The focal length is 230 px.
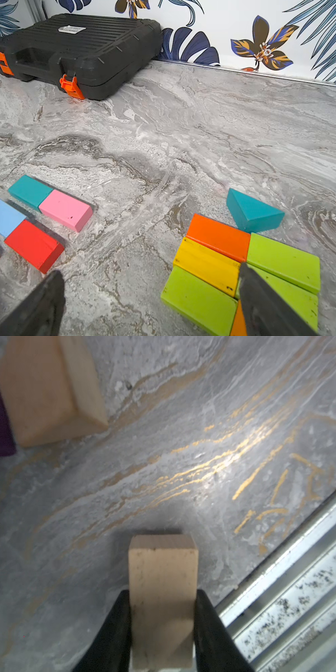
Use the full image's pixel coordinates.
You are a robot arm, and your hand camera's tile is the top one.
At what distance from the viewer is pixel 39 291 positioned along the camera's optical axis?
79mm

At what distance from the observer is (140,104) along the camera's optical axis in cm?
44.5

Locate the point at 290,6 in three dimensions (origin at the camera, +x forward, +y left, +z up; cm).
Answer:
(44.5, -24.0, 29.7)

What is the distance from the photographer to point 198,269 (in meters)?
0.221

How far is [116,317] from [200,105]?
0.346 metres

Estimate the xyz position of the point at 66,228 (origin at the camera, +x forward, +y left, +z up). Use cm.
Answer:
(26.9, 12.4, -6.7)

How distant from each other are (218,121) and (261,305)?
342 millimetres

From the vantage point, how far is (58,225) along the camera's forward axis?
271 mm

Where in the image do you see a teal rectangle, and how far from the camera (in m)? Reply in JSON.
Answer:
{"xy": [29, 191], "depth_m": 0.288}

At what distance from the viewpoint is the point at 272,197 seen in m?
0.290

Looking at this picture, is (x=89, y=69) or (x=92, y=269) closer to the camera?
(x=92, y=269)

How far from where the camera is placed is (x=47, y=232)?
266mm

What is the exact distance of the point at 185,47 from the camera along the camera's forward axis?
1.925 feet

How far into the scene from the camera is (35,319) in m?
0.073

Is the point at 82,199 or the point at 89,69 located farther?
the point at 89,69

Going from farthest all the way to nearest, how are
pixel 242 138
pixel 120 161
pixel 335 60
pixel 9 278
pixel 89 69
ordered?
1. pixel 335 60
2. pixel 89 69
3. pixel 242 138
4. pixel 120 161
5. pixel 9 278

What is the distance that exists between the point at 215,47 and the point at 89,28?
0.325 meters
